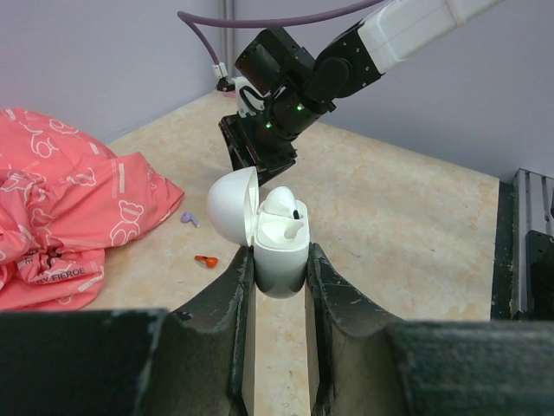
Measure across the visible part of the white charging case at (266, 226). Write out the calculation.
Actual span ≈ 4.6 cm
Edges: (228, 174), (304, 277)
Span in the image = √((304 - 228)² + (277 - 174)²) = 128 px
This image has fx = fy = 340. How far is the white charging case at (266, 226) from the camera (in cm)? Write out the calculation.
Depth = focal length × actual span / span in the image = 340 × 4.6 / 128 = 12.2 cm
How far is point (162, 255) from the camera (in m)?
0.458
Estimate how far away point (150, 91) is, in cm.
72.1
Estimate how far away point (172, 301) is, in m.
0.406
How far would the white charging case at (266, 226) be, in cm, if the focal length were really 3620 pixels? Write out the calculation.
Depth = focal length × actual span / span in the image = 3620 × 4.6 / 128 = 130.1 cm
